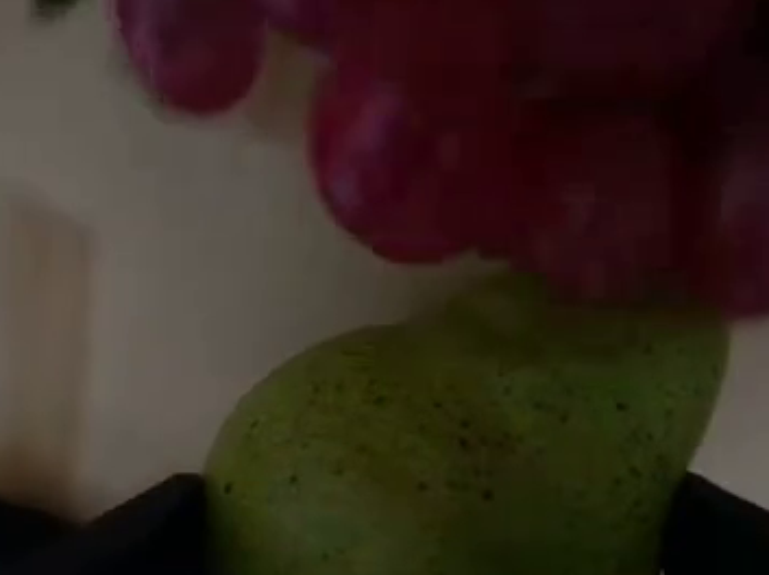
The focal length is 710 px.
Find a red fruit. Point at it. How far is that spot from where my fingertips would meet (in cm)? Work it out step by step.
Where the fingertips would meet: pixel (443, 515), depth ≈ 11.0 cm
Red fruit: pixel (408, 153), depth ≈ 7.1 cm
Forward = object depth - fingertip depth = 7.1 - 11.0 = -3.9 cm
Right of the fingertips ≈ -0.7 cm
Down from the fingertips ≈ -4.3 cm
Distance = √(forward² + right² + down²) = √((-3.9)² + (-0.7)² + (-4.3)²) = 5.8 cm
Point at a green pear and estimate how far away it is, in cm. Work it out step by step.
Position in the image: (447, 462)
Edge pixels: (211, 482), (659, 573)
Apparent size = √((659 - 211)² + (573 - 482)²) = 457 px
Physical size ≈ 6.2 cm
Depth = focal length · physical size / apparent size = 710 · 6.2 / 457 = 9.6 cm
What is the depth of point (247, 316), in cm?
14.0
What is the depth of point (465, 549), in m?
0.086
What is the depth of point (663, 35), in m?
0.064
